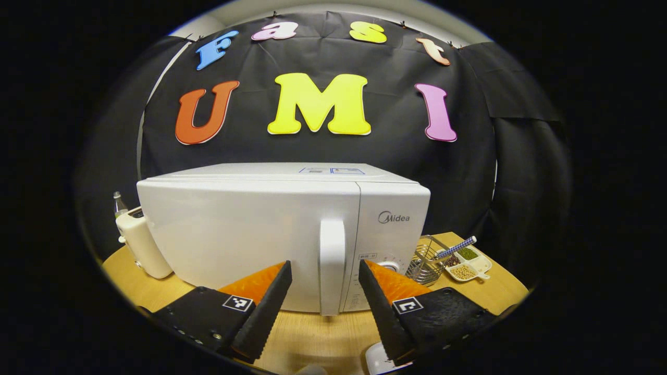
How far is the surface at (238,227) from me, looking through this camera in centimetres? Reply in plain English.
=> Roughly 13.6 centimeters from the viewpoint.
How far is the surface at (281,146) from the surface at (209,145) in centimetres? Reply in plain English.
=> The distance is about 26.7 centimeters.
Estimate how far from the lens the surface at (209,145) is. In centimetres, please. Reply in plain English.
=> The surface at (209,145) sits about 44.3 centimeters away.
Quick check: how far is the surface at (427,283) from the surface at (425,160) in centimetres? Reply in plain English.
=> Best guess: 45.6 centimeters.
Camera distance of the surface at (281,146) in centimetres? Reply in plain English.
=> It's roughly 49.0 centimeters from the lens.
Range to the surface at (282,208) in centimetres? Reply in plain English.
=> Roughly 12.8 centimeters.
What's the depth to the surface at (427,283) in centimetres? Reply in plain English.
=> Roughly 23.1 centimeters.
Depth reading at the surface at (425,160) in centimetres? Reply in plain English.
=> The camera is 51.7 centimeters from the surface at (425,160).
